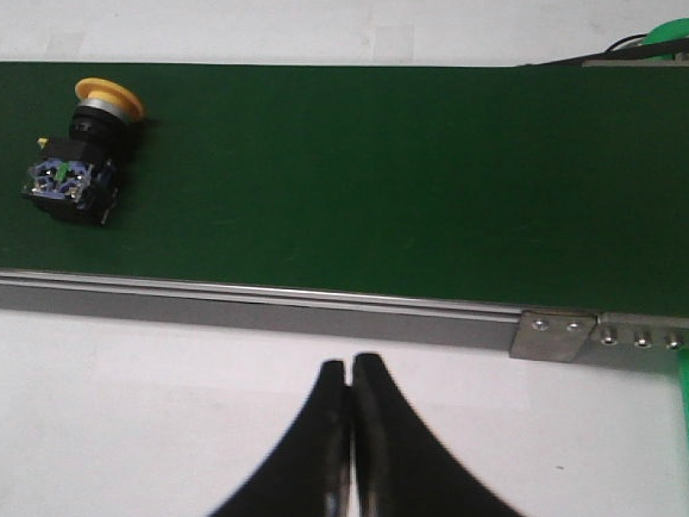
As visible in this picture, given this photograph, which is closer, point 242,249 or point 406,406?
point 406,406

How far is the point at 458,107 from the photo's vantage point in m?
0.333

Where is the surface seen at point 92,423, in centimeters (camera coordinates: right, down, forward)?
(-14.8, 9.7, 35.0)

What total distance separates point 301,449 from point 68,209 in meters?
0.277

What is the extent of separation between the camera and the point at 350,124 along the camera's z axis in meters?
0.337

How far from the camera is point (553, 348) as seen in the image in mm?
314

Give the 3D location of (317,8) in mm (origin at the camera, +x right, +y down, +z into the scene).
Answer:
(-23, -206, 480)

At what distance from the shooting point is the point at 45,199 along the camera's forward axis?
0.311 meters

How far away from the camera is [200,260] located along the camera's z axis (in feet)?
1.018

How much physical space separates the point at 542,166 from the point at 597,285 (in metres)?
0.071

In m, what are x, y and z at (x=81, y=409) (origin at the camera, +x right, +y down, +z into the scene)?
(-0.156, 0.089, 0.354)

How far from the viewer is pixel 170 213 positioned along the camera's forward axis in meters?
0.325

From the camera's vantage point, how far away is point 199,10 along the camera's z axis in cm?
49.8

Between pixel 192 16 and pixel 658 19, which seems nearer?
pixel 658 19

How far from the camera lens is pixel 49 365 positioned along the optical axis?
37.0 centimetres

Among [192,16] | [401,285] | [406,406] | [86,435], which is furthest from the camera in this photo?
[192,16]

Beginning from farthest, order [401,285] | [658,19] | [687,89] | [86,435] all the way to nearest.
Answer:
[658,19] → [86,435] → [687,89] → [401,285]

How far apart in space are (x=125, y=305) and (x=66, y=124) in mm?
119

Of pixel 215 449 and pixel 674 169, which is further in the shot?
pixel 215 449

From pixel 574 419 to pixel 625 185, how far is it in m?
0.127

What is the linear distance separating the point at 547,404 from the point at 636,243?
0.329 ft

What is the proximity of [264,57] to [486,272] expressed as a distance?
27.5 centimetres

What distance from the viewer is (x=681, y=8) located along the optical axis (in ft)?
1.423
